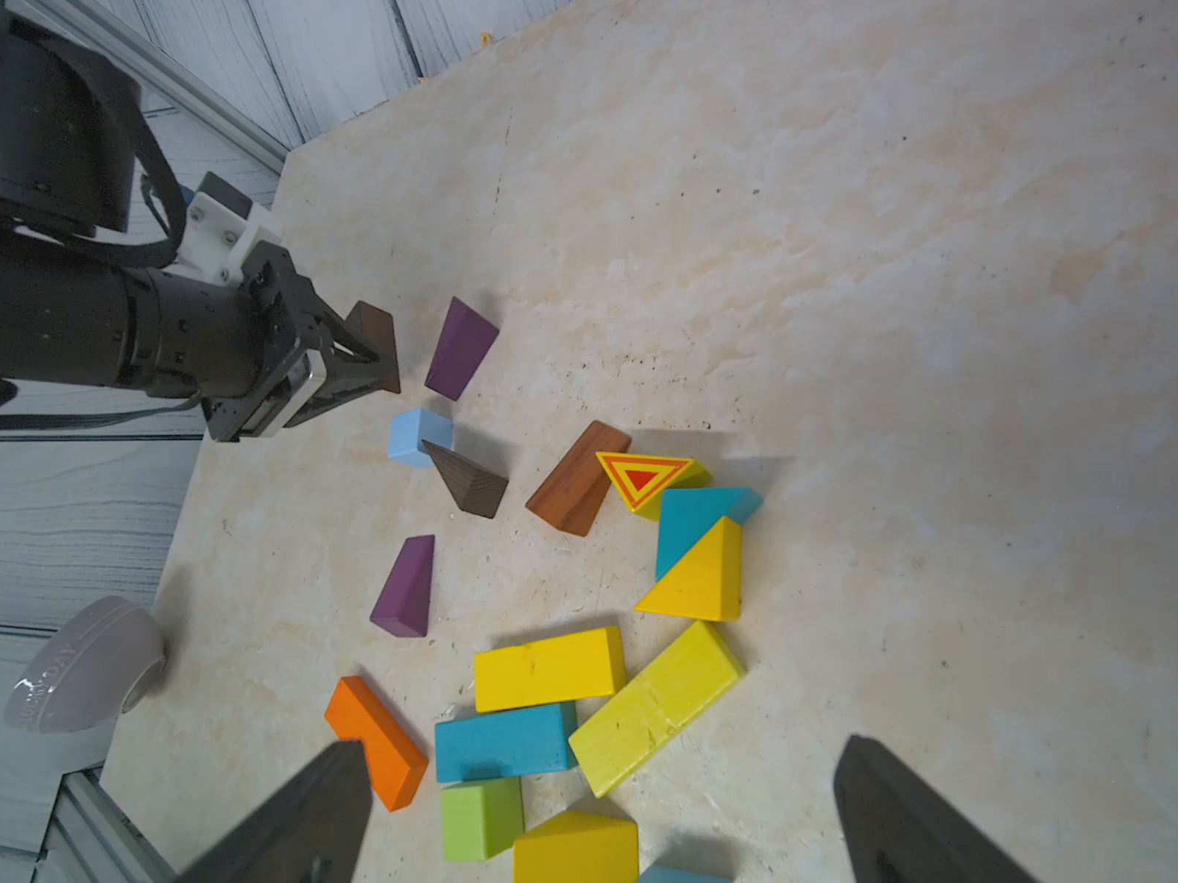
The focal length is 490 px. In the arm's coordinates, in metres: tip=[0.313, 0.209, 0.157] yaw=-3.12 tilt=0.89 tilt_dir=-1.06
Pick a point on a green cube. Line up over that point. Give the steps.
Green cube: at (481, 807)
Where the gripper would land: (776, 686)
Offset right in the picture ~ -0.139 m
Offset up in the picture ~ -0.057 m
Picture right, in the arm's axes = (cos(yaw), sin(yaw)) = (cos(-3.12), sin(-3.12)) = (-1.000, -0.022)
Picture up, in the arm's axes = (-sin(yaw), cos(yaw)) = (0.022, -1.000)
Move = offset right * picture right + offset up * picture up = -0.139 * (-1.000, -0.022) + (-0.057) * (0.022, -1.000) = (0.138, 0.060) m
New position = tip + move = (0.313, 0.209) + (0.138, 0.060) = (0.451, 0.269) m
Length of the move = sqrt(0.138**2 + 0.060**2) = 0.150 m
Lined up to begin with (within 0.02 m)? 0.150 >= 0.02, so no
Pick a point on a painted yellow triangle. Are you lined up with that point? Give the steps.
Painted yellow triangle: at (643, 476)
Where the gripper would land: (776, 686)
Offset right in the picture ~ -0.048 m
Offset up in the picture ~ 0.086 m
Picture right, in the arm's axes = (cos(yaw), sin(yaw)) = (cos(-3.12), sin(-3.12)) = (-1.000, -0.022)
Picture up, in the arm's axes = (-sin(yaw), cos(yaw)) = (0.022, -1.000)
Move = offset right * picture right + offset up * picture up = -0.048 * (-1.000, -0.022) + 0.086 * (0.022, -1.000) = (0.050, -0.085) m
New position = tip + move = (0.313, 0.209) + (0.050, -0.085) = (0.363, 0.124) m
Length of the move = sqrt(0.050**2 + (-0.085)**2) = 0.099 m
Lined up (within 0.02 m)? 0.099 >= 0.02, so no
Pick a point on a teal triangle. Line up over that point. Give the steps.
Teal triangle: at (697, 507)
Where the gripper would land: (776, 686)
Offset right in the picture ~ -0.022 m
Offset up in the picture ~ 0.069 m
Picture right, in the arm's axes = (cos(yaw), sin(yaw)) = (cos(-3.12), sin(-3.12)) = (-1.000, -0.022)
Picture up, in the arm's axes = (-sin(yaw), cos(yaw)) = (0.022, -1.000)
Move = offset right * picture right + offset up * picture up = -0.022 * (-1.000, -0.022) + 0.069 * (0.022, -1.000) = (0.024, -0.069) m
New position = tip + move = (0.313, 0.209) + (0.024, -0.069) = (0.337, 0.140) m
Length of the move = sqrt(0.024**2 + (-0.069)**2) = 0.073 m
Lined up to begin with (within 0.02 m)? 0.073 >= 0.02, so no
